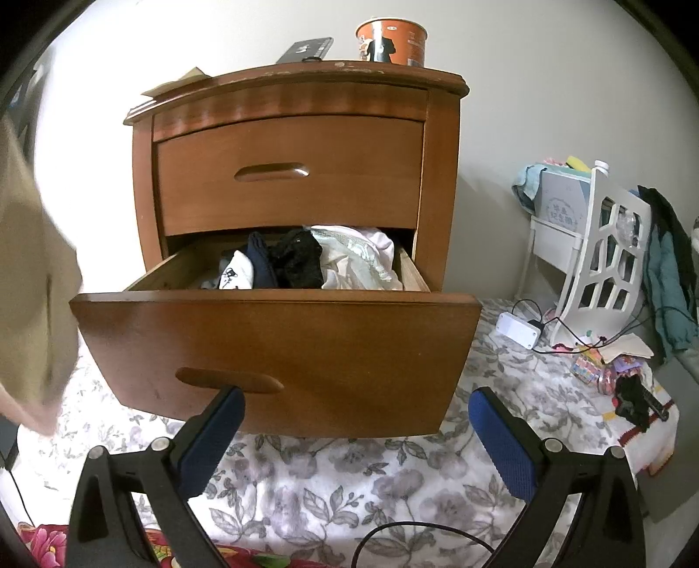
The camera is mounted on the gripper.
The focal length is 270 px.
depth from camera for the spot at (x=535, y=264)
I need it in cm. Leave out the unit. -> 75.5
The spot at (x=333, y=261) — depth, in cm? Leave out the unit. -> 28.8
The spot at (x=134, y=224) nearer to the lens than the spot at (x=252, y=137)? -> No.
